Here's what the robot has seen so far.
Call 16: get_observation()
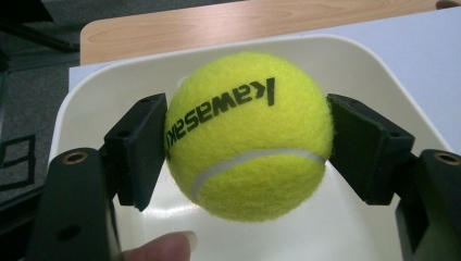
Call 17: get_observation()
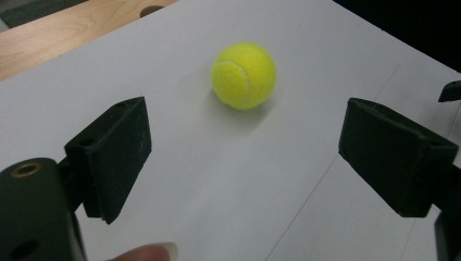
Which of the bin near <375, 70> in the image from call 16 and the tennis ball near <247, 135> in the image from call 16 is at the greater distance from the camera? bin
